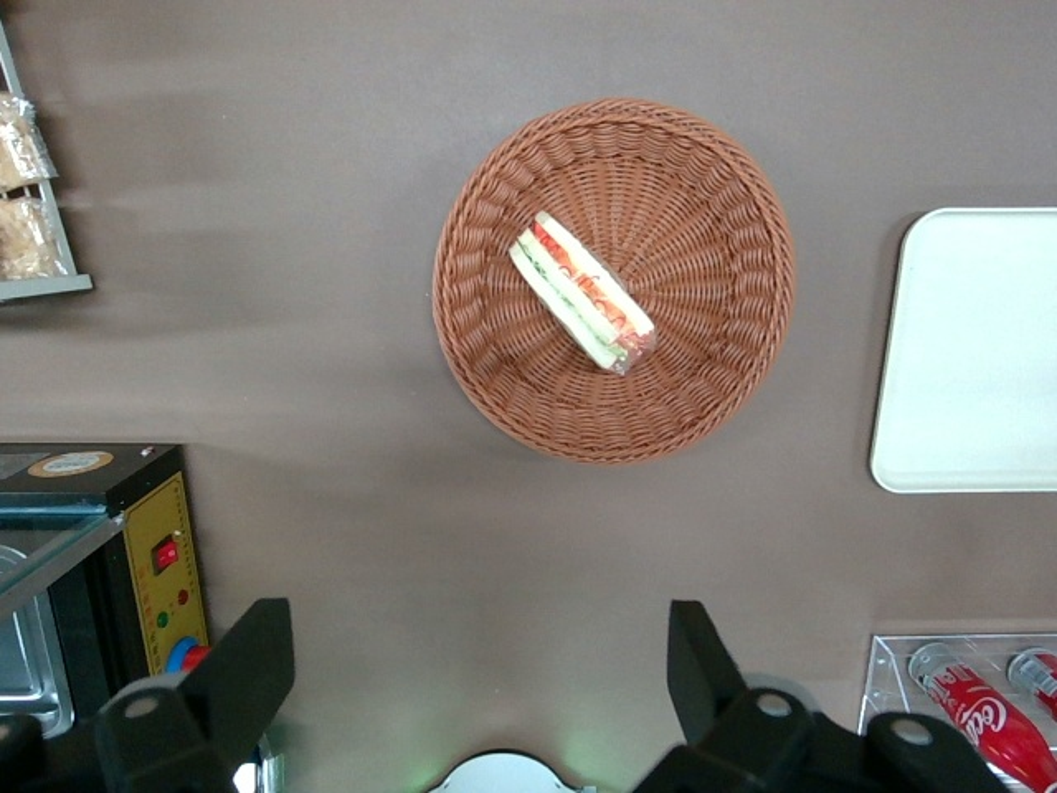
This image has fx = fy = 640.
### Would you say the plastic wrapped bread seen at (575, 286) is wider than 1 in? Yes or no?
yes

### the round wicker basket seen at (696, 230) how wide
11.4 in

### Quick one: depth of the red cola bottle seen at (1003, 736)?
21.9 in

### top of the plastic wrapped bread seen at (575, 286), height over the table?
5.1 in

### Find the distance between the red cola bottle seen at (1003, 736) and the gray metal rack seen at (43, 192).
36.8 in

